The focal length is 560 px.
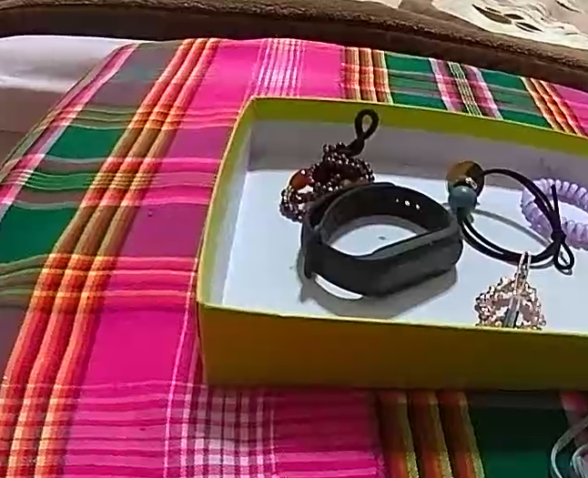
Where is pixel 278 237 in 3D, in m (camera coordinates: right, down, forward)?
(-0.006, -0.001, 0.233)

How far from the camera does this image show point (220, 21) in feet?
1.815

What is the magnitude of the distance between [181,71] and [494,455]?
324mm

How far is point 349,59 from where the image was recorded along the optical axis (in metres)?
0.408

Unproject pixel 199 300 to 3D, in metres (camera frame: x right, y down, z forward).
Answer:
(-0.026, 0.016, 0.155)

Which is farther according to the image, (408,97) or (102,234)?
(408,97)

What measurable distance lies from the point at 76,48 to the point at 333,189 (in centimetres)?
42.7

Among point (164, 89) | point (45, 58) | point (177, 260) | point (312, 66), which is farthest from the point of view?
point (45, 58)

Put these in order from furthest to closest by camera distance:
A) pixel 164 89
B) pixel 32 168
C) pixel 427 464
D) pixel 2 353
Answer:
1. pixel 164 89
2. pixel 32 168
3. pixel 2 353
4. pixel 427 464

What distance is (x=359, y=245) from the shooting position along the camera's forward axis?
0.754 ft

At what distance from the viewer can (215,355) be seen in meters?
0.164

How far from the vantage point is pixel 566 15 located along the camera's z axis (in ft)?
3.441

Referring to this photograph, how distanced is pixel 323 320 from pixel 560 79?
1.690 feet

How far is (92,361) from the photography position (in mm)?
179

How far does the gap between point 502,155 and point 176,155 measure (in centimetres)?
16.9

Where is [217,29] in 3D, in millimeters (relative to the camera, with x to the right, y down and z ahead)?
(-90, -218, 554)

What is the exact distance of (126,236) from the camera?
0.233m

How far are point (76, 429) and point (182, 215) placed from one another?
0.360 ft

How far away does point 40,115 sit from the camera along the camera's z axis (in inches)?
20.35

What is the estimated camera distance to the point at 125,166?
27.8 cm

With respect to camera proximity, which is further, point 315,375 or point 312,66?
point 312,66

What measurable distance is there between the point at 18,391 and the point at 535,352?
0.170 meters
